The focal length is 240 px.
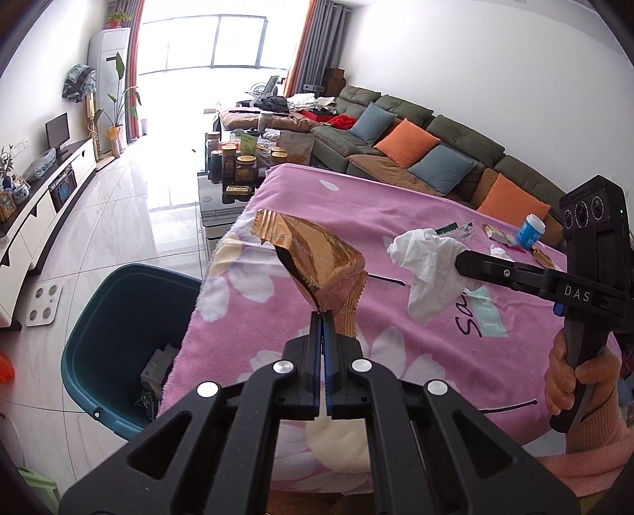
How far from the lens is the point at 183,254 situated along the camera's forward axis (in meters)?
1.167

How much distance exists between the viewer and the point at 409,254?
0.510ft

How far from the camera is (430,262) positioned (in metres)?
0.150

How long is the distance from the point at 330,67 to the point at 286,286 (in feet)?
12.552

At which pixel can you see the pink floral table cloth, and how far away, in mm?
(397, 222), 334 mm

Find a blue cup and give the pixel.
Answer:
(530,232)

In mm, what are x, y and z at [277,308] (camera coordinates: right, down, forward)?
(-35, 43, 194)

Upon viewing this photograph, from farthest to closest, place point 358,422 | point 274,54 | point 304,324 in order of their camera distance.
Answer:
point 274,54
point 304,324
point 358,422

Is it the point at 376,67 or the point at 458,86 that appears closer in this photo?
the point at 458,86

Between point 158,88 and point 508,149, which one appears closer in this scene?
point 508,149

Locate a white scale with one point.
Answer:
[42,305]

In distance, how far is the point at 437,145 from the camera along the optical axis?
1519 mm

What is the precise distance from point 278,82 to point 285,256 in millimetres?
3837

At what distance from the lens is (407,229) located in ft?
1.069

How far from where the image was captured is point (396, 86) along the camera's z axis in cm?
203.5

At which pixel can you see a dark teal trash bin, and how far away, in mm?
(115,312), 217 mm

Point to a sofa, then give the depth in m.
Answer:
(466, 140), 1.403 m

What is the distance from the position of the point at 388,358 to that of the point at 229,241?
18.7 centimetres

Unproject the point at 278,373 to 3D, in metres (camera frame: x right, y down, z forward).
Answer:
(-0.014, 0.039, 0.073)

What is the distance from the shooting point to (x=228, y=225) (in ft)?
2.539

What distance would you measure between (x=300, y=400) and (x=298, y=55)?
3.731 m

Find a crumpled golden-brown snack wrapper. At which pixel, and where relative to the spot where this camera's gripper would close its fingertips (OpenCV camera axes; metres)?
[317,258], offset (-0.001, -0.034, -0.021)

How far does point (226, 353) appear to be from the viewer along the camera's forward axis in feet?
0.506
